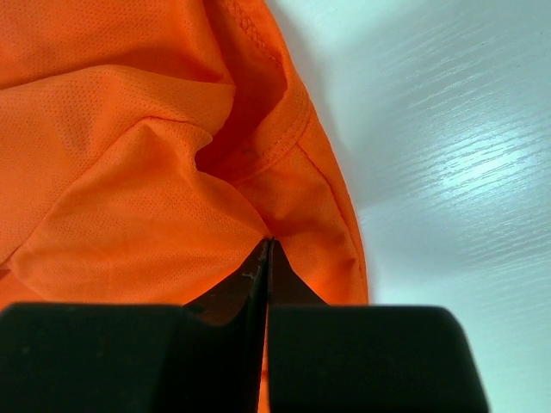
- jaw tip to the orange cloth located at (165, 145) distance: 6.1 cm
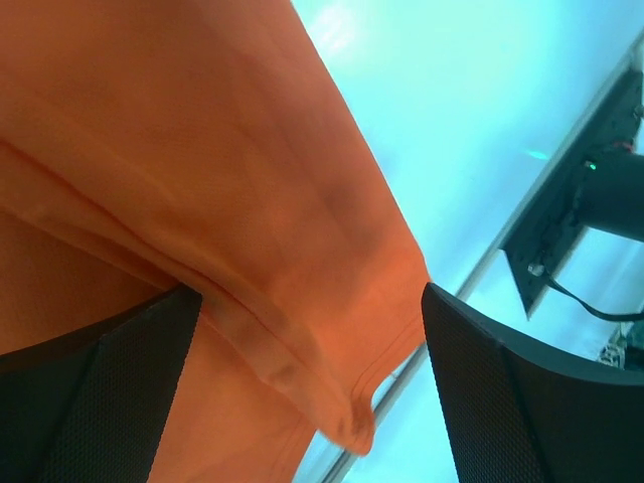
- jaw tip to the orange cloth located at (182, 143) distance: 6.7 cm
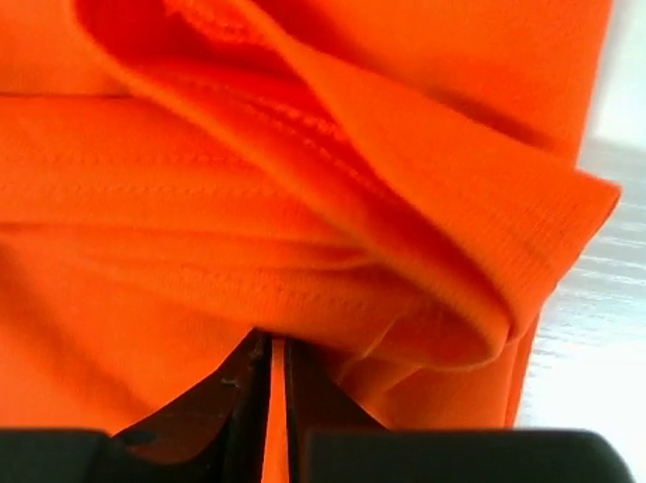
- jaw tip to the orange cloth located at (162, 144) distance: 5.9 cm
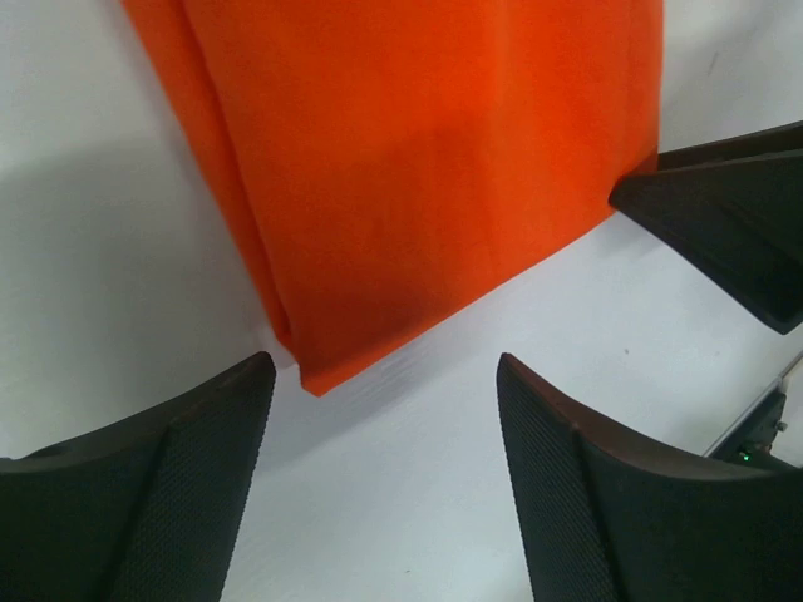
- jaw tip to the orange cloth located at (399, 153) distance: 6.2 cm
